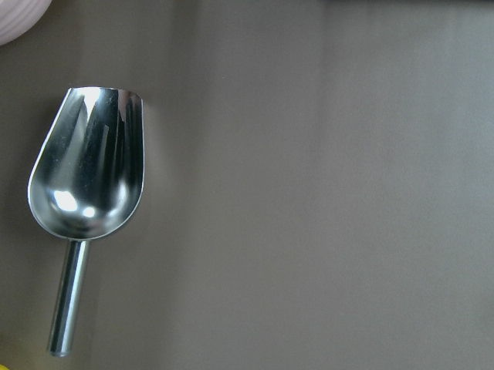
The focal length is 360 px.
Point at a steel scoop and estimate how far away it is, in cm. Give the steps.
Pixel: (87, 162)
Edges: (27, 194), (112, 232)
Span in pixels = sqrt((112 - 27)^2 + (232 - 194)^2) = 93 px
Actual span: about 8.1 cm
Distance = focal length * actual span / span in pixels = 360 * 8.1 / 93 = 31.4 cm
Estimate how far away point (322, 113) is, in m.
0.36
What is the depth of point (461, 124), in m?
0.36
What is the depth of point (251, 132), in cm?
35.5
